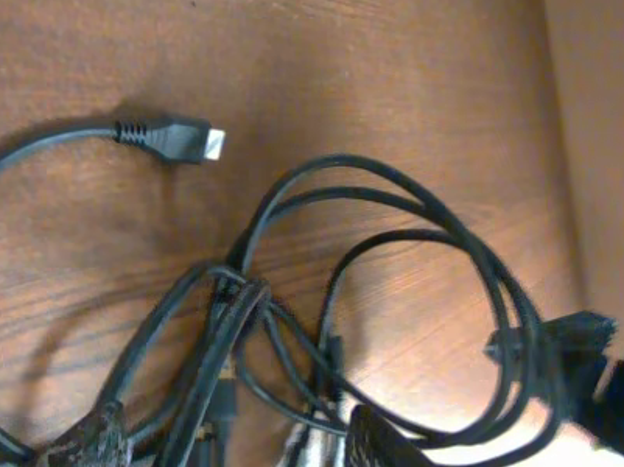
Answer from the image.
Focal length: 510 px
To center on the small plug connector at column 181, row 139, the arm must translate left.
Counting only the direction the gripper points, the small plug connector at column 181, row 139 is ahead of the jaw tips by 158mm.
